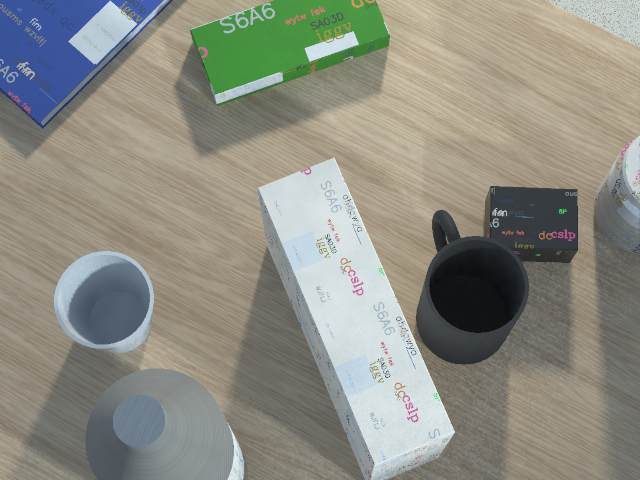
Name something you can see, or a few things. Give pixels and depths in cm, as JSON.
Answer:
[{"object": "mug", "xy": [469, 295], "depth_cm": 113.7}]

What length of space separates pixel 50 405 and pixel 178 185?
8.15 inches

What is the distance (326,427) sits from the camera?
1114mm

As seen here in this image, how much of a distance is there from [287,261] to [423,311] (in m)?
0.131

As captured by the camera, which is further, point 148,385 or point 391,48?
point 391,48

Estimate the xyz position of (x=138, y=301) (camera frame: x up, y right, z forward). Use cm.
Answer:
(-5.0, -14.7, 113.8)

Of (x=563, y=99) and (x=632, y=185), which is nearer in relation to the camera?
(x=632, y=185)

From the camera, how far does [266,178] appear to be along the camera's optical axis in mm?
1168

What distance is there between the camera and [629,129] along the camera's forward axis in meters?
1.177

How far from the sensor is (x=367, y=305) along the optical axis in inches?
38.46

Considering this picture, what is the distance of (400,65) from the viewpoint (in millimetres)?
1194

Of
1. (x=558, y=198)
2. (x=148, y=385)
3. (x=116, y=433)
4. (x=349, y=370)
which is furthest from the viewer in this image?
(x=558, y=198)

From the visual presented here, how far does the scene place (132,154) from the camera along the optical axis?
3.854 feet

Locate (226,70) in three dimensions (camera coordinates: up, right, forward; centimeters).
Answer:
(14.0, -7.7, 116.6)

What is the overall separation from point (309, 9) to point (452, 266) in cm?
25.3

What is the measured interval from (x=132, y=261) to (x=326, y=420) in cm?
20.0

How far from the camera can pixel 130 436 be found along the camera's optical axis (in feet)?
2.633

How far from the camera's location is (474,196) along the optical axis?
116.3cm
